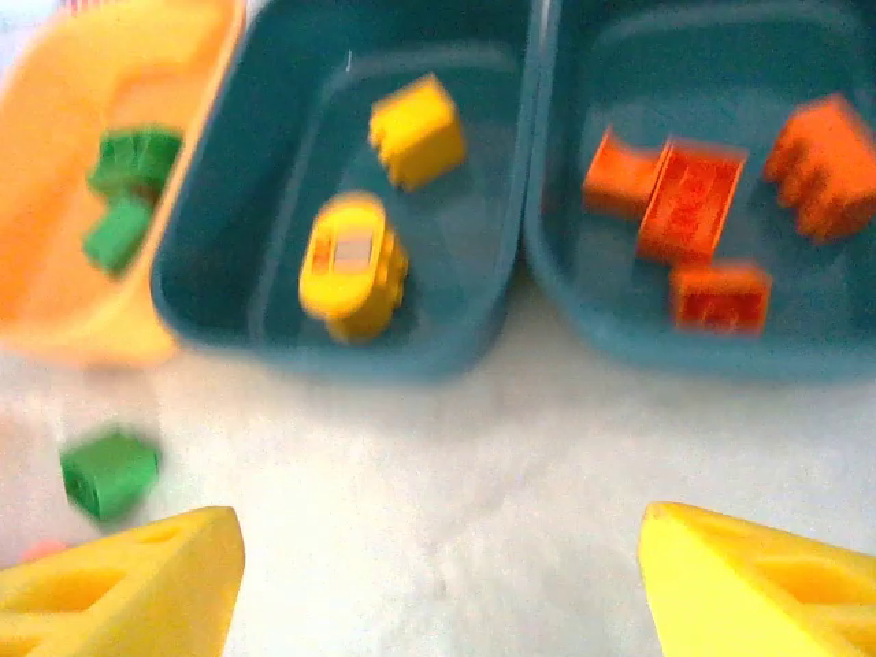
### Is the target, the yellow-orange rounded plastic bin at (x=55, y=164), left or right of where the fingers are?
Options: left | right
left

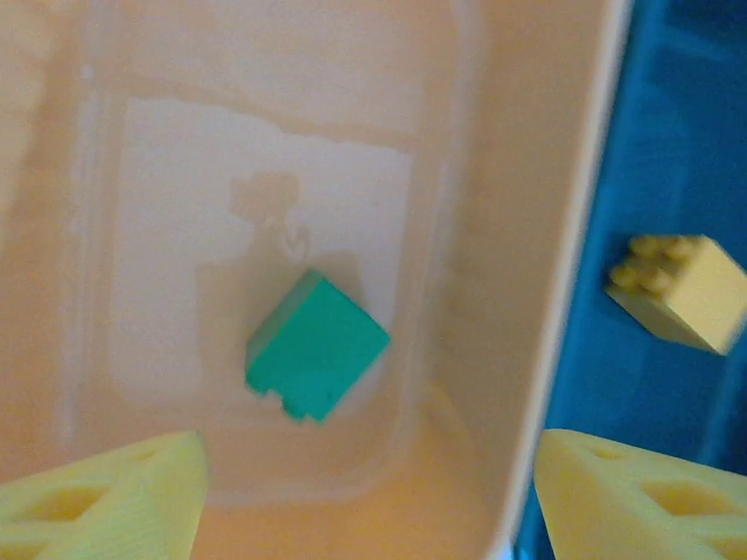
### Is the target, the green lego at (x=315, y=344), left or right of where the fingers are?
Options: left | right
left

